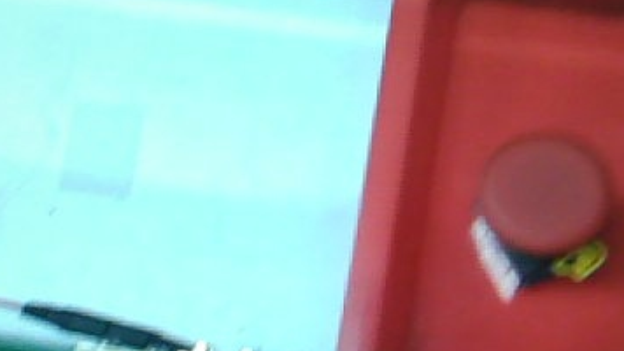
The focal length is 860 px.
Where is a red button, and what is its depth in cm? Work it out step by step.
Position in the image: (547, 199)
Endpoints: (481, 196), (609, 196)
Apparent span = 609 − 481 = 128 px
Physical span ≈ 3.5 cm
Distance from the camera = focal length × physical span / apparent span = 860 × 3.5 / 128 = 23.5 cm
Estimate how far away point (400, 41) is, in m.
0.310
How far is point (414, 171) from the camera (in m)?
0.307
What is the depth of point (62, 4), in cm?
36.3
